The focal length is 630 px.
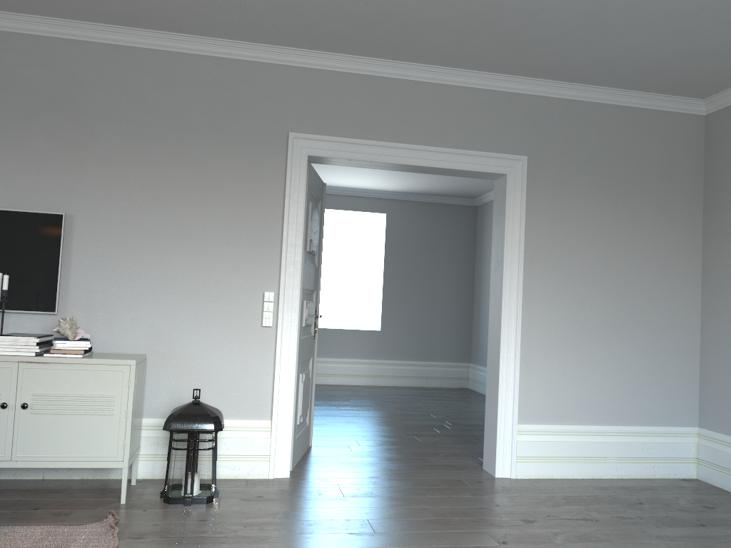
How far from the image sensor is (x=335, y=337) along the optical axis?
881 centimetres

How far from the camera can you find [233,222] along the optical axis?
402cm

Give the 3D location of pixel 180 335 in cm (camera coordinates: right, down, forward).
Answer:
(-115, 41, 393)

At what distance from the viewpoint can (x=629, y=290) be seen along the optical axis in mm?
4532

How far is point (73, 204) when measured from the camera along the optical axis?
3849 mm

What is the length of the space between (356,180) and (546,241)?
13.8 feet

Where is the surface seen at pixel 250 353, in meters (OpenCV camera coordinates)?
(-0.73, 0.53, 4.01)

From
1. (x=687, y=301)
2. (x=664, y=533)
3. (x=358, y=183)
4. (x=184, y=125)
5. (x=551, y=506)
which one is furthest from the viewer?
(x=358, y=183)

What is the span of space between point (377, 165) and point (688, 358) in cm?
265

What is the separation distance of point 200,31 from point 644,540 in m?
3.79

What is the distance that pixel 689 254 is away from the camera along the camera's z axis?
4.64m

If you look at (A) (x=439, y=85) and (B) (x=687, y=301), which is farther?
(B) (x=687, y=301)

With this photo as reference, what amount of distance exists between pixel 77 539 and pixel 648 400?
12.2ft

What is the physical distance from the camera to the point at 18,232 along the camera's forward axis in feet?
12.3

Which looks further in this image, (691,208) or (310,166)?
(691,208)

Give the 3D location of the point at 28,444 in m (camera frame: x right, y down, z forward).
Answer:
(-1.74, 0.90, 3.27)

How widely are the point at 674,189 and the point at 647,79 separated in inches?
33.7

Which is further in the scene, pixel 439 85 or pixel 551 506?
pixel 439 85

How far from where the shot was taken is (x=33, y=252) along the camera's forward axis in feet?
12.3

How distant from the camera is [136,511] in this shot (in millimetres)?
3230

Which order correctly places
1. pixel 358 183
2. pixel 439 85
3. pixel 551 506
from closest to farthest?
pixel 551 506 → pixel 439 85 → pixel 358 183

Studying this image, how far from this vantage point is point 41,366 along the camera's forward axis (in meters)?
3.29

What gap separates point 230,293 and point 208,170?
0.79 meters
